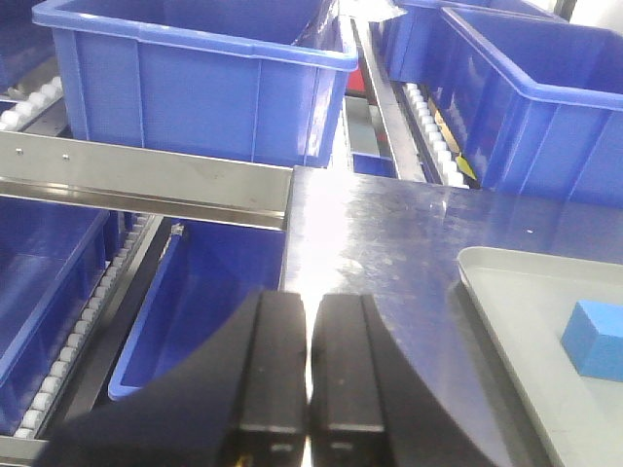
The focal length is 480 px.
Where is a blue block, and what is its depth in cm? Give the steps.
Pixel: (596, 337)
Edge pixels: (592, 302), (592, 377)
Span in pixels = 377 - 302 = 75 px
Physical span ≈ 4.7 cm
Depth = focal length · physical span / span in pixels = 480 · 4.7 / 75 = 30.1 cm
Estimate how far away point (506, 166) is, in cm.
58.5
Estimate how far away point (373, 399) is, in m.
0.084
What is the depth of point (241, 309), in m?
0.109
